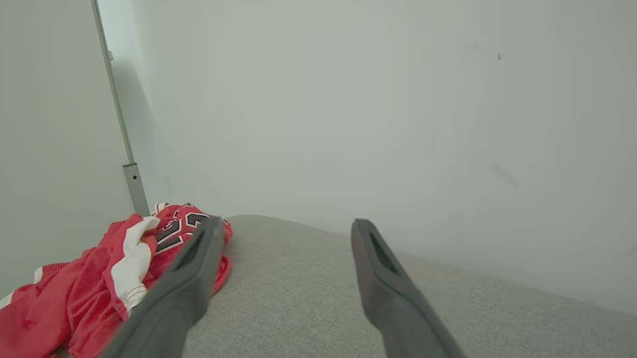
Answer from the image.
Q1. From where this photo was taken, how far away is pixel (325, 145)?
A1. 65.7 centimetres

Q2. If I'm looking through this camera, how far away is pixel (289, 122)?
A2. 69.7 centimetres

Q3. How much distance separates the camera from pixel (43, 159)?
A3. 80.9 centimetres

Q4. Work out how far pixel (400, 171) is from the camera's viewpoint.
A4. 57.5 centimetres

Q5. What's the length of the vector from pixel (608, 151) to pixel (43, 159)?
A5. 115.2 centimetres

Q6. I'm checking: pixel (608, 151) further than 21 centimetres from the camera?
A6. Yes

